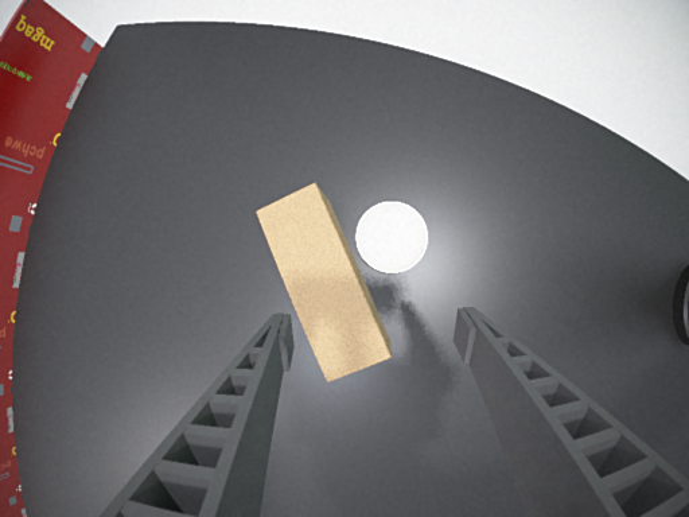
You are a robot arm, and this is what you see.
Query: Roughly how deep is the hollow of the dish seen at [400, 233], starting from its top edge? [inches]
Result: 0.3 in.
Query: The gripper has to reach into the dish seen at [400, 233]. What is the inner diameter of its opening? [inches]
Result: 2.1 in.
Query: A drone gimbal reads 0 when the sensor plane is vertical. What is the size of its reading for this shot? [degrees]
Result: 82 degrees.
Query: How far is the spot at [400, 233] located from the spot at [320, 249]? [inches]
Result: 3.1 in.
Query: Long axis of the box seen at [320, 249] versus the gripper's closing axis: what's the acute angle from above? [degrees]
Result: 68 degrees.
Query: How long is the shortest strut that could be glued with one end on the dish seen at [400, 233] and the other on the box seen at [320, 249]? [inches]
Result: 0.2 in.
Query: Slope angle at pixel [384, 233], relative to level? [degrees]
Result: 0 degrees.
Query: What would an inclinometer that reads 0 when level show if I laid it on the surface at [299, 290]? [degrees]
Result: 0 degrees.
